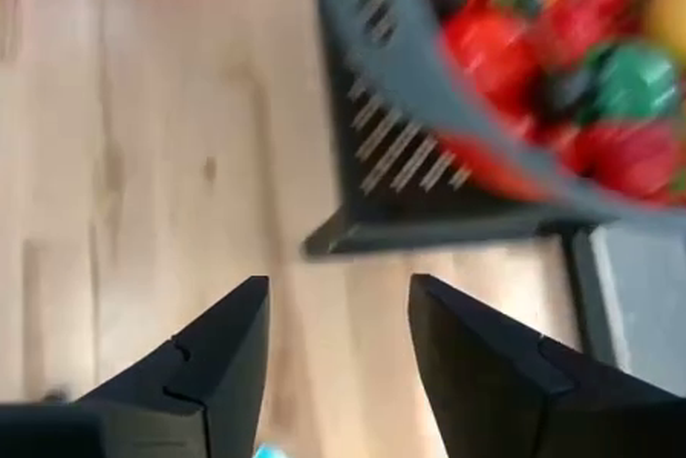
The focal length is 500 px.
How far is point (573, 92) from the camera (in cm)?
19.3
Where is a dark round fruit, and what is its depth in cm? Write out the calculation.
Position in the image: (565, 88)
Opposite edges: (536, 101), (593, 89)
Apparent span = √((593 − 536)² + (101 − 89)²) = 58 px
Actual span ≈ 2.3 cm
Distance = focal length × actual span ÷ apparent span = 500 × 2.3 ÷ 58 = 19.8 cm
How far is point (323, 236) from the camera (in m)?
0.294
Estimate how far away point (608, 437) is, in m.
0.049
